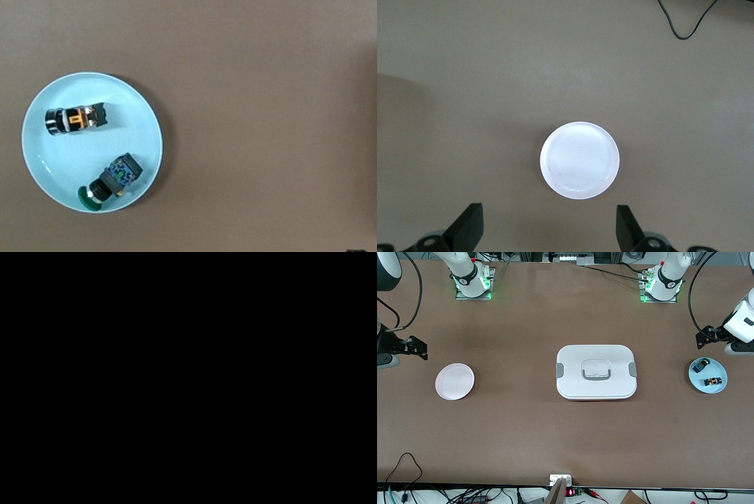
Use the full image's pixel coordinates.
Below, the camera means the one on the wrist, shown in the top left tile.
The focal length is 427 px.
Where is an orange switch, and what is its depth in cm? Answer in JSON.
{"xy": [78, 118], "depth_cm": 52.4}
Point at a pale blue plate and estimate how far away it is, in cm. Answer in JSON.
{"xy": [49, 161], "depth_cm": 56.9}
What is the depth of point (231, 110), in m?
0.550
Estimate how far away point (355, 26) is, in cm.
52.8
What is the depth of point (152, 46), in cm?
54.5
